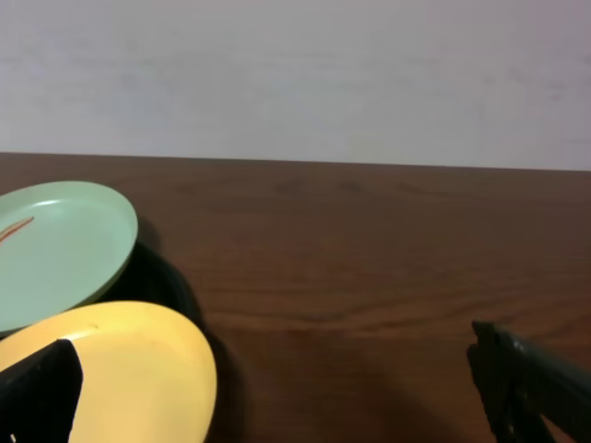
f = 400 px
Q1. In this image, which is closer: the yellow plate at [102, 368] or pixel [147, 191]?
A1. yellow plate at [102, 368]

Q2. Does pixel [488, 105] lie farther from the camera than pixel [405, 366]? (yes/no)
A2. yes

